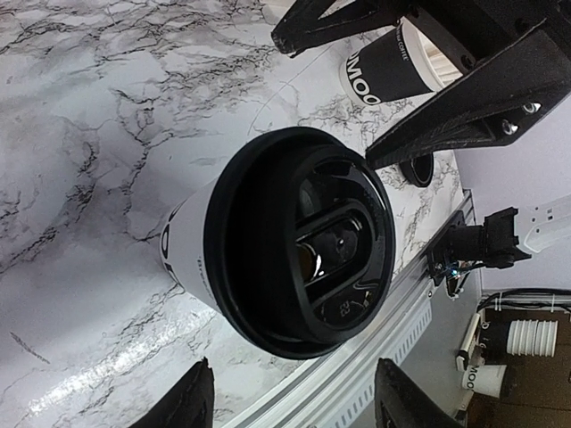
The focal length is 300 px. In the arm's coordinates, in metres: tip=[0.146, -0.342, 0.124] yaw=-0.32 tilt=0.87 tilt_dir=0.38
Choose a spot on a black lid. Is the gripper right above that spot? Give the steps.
Black lid: pixel (277, 272)
Spot straight below the gripper: (174, 315)
Error right in the image ≈ -0.014 m, after correcting for the viewing angle (in raw pixels, the point is right of the landing spot)
Error up in the image ≈ 0.038 m
Image right, in the arm's axes = (cos(yaw), sin(yaw)) = (cos(-0.32), sin(-0.32)) = (0.949, -0.315)
Image up, in the arm's axes = (-sin(yaw), cos(yaw)) = (0.315, 0.949)
Move = error right · image right + error up · image up = -0.014 · (0.949, -0.315) + 0.038 · (0.315, 0.949) = (-0.001, 0.040) m
Target = tip + move = (0.146, -0.342) + (-0.001, 0.040) = (0.145, -0.302) m
Distance to move = √((-0.001)² + 0.040²) = 0.040 m
Lined up (within 0.02 m)? 0.040 ≥ 0.02, so no
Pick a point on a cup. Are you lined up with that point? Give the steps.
Cup: pixel (401, 66)
Spot straight below the gripper: (174, 315)
Error right in the image ≈ 0.176 m
Error up in the image ≈ 0.212 m
Image right, in the arm's axes = (cos(yaw), sin(yaw)) = (cos(-0.32), sin(-0.32)) = (0.949, -0.315)
Image up, in the arm's axes = (-sin(yaw), cos(yaw)) = (0.315, 0.949)
Move = error right · image right + error up · image up = 0.176 · (0.949, -0.315) + 0.212 · (0.315, 0.949) = (0.234, 0.146) m
Target = tip + move = (0.146, -0.342) + (0.234, 0.146) = (0.380, -0.196) m
Distance to move = √(0.234² + 0.146²) = 0.276 m
Lined up (within 0.02 m)? 0.276 ≥ 0.02, so no
